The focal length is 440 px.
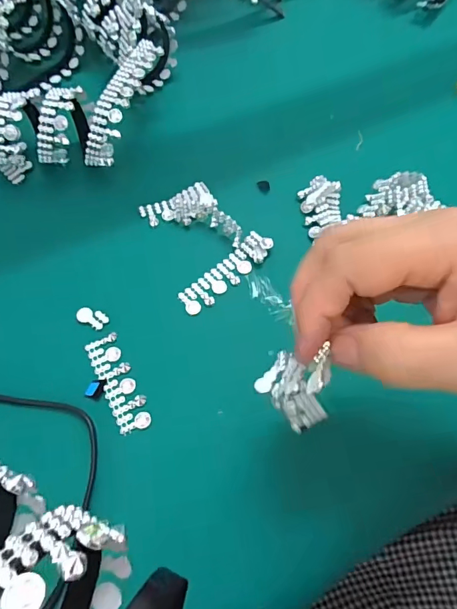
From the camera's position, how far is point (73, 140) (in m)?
0.344

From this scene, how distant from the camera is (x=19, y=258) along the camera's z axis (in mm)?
337

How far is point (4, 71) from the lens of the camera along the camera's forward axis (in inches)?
14.84

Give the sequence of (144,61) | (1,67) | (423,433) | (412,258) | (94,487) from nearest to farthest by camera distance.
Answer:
(412,258)
(94,487)
(423,433)
(144,61)
(1,67)

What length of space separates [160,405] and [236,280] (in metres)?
0.100

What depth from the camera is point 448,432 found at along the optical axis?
0.901 feet

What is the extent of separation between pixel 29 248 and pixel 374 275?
282 mm

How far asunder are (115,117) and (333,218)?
0.172 meters

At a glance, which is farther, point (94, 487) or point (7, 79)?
point (7, 79)

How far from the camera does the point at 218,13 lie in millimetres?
430

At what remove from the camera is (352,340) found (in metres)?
0.163

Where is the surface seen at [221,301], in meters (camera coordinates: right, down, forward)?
(-0.005, -0.002, 0.303)

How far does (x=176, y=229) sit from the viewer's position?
12.93 inches

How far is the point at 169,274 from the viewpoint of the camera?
1.023 feet

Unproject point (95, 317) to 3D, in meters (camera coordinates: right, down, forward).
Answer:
(-0.089, 0.009, 0.292)

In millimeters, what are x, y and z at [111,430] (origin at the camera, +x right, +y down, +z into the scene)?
(-70, 75, 263)

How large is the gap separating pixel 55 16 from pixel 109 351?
1.069 feet

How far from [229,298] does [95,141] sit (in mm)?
149

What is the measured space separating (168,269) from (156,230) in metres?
0.036

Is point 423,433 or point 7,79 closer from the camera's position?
point 423,433

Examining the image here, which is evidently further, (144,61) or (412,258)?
(144,61)

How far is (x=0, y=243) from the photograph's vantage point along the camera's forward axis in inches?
13.19

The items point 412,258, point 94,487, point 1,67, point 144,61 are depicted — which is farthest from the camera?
point 1,67
